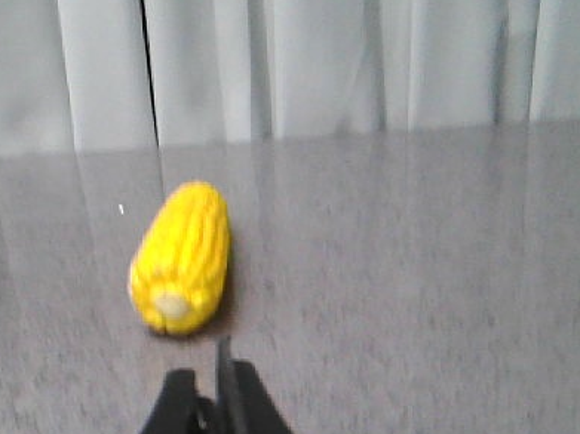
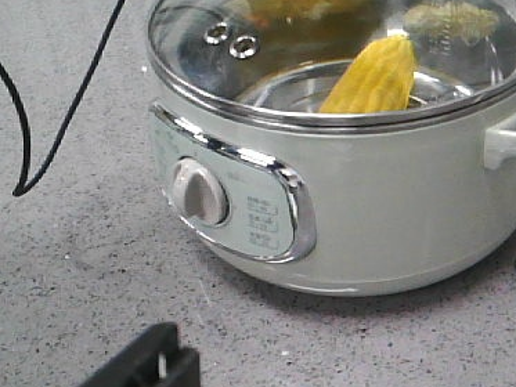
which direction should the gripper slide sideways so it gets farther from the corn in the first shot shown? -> right
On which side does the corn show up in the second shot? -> right
